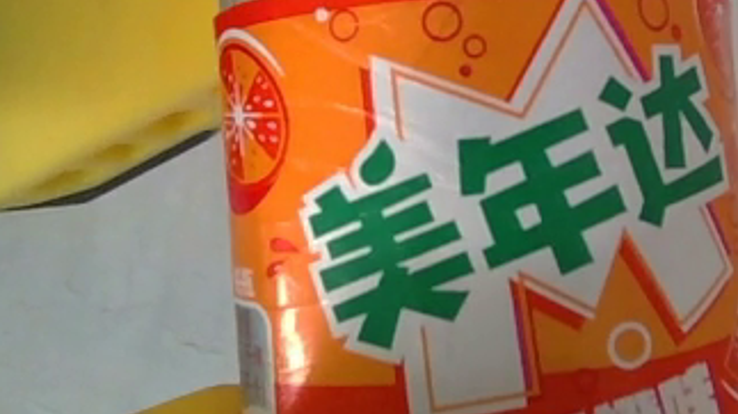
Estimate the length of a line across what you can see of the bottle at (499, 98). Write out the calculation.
Actual span ≈ 4.2 cm
Opposite edges: (224, 116), (732, 84)
Span in pixels = √((732 - 224)² + (116 - 84)²) = 509 px
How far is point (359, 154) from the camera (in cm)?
6.5
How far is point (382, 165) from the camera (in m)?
0.065
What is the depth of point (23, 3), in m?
0.139
